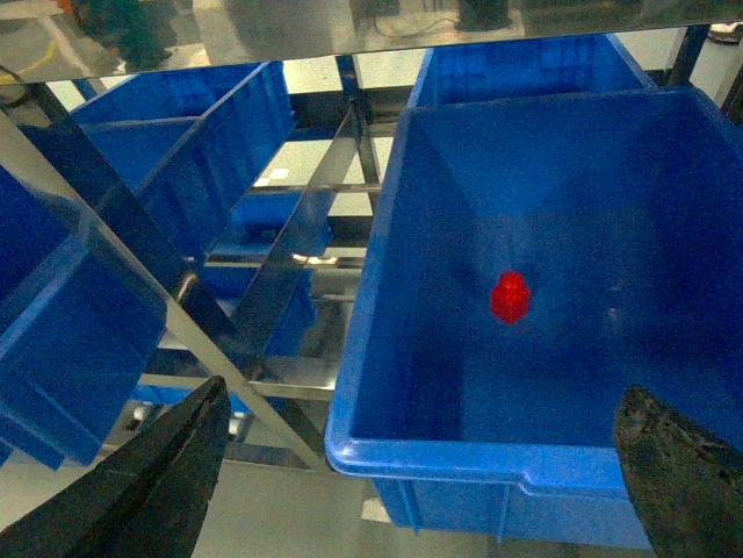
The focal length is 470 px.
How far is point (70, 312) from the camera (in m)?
0.444
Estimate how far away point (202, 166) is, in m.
0.693
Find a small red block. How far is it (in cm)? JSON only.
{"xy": [510, 297], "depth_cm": 51.4}
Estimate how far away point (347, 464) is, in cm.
26.9
